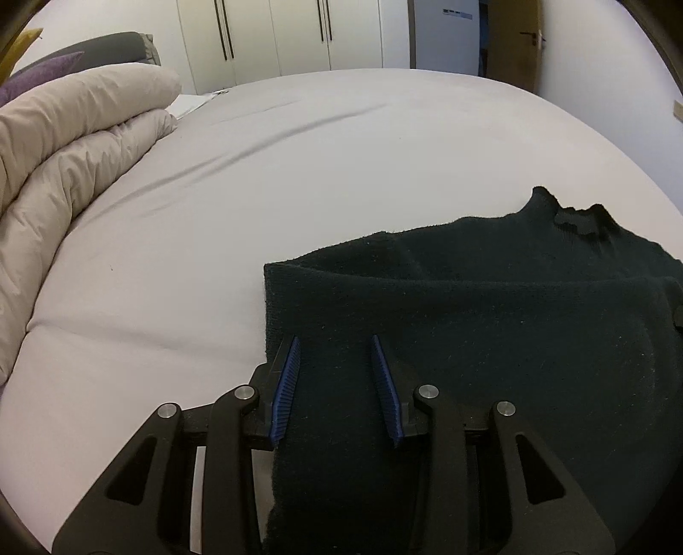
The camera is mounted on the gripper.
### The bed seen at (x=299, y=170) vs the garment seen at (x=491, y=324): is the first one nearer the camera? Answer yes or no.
No

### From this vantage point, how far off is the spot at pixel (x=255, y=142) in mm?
402

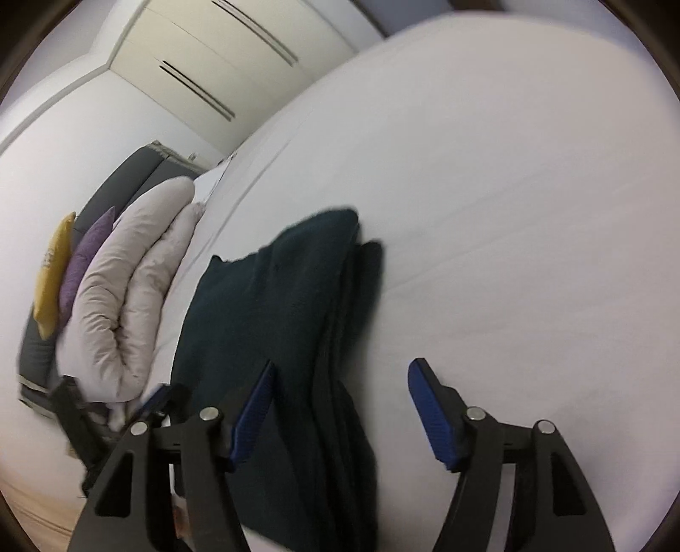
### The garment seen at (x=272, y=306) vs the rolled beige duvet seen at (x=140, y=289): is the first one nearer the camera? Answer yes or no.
Yes

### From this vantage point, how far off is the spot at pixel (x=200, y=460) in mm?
51

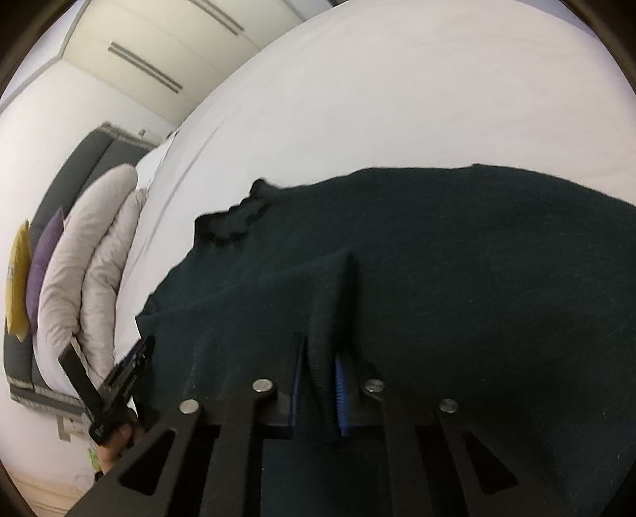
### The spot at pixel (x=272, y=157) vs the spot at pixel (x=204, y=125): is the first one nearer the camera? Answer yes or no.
Yes

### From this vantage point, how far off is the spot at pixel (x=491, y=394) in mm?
69

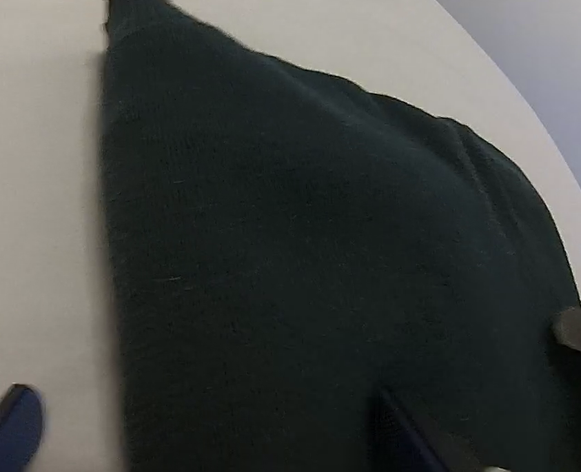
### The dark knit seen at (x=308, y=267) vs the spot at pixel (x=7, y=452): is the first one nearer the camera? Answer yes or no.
No

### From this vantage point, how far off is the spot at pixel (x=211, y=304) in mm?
110

